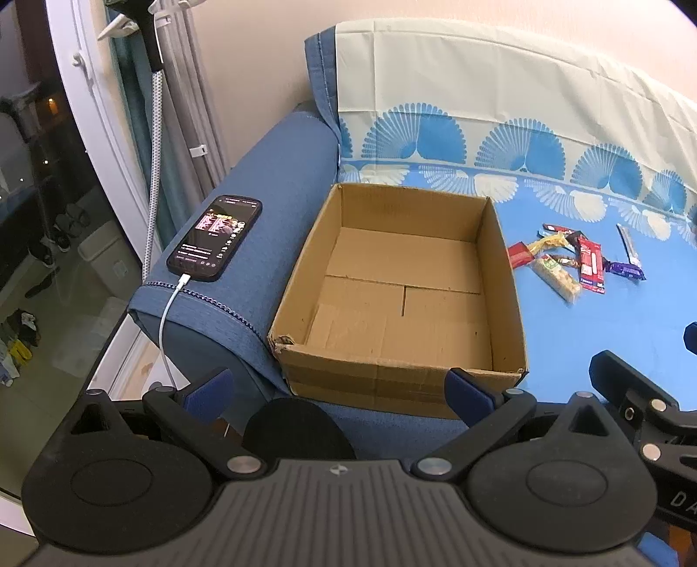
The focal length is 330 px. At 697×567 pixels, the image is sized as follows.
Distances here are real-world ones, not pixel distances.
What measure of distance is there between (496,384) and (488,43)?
0.754 meters

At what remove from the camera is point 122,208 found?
0.905m

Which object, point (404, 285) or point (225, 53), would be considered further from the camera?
point (225, 53)

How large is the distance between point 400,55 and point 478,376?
0.718 m

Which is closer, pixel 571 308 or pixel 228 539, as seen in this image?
pixel 228 539

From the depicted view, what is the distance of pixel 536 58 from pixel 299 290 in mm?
786

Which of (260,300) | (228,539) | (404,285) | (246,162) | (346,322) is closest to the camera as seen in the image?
(228,539)

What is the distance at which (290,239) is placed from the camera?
46.4cm

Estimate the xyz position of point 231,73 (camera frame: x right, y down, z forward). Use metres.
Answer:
(-0.358, -0.714, 0.839)

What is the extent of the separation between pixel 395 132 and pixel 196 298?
24.90 inches

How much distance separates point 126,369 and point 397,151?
1.113 meters

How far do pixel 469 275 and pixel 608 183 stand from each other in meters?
0.641

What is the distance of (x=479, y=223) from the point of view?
20.99 inches

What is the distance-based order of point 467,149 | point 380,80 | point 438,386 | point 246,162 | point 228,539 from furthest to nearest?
point 467,149 > point 380,80 > point 246,162 > point 438,386 > point 228,539

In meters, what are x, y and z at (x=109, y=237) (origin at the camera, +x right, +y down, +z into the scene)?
(-0.932, -0.217, 1.045)

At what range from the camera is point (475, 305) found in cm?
46.9

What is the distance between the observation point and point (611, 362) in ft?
0.334

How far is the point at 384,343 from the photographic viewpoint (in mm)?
437

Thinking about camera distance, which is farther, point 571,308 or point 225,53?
point 225,53

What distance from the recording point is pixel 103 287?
1099 mm

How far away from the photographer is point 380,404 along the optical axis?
0.385 meters

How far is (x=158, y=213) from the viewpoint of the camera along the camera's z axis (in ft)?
2.903

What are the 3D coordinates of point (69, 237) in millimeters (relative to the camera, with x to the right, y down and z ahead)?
(-1140, -228, 985)
